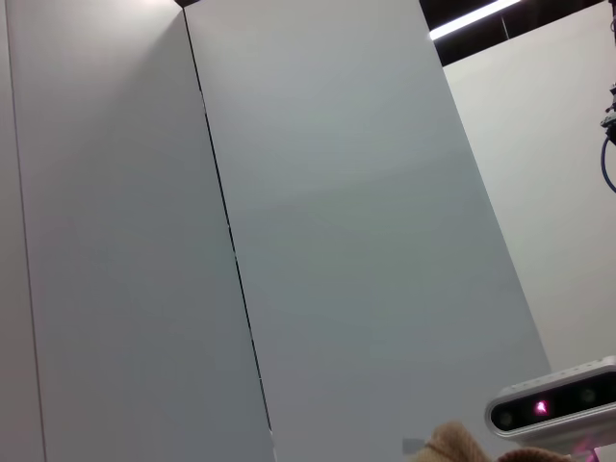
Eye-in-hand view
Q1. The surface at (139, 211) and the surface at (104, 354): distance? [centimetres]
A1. ~21 centimetres.

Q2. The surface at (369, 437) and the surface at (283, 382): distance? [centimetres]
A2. ~15 centimetres.

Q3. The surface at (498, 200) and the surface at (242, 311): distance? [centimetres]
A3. ~161 centimetres.

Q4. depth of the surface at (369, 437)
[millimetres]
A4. ~835 millimetres.

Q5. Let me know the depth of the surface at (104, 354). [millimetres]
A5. ~618 millimetres.

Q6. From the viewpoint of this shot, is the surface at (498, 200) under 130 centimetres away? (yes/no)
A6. No.

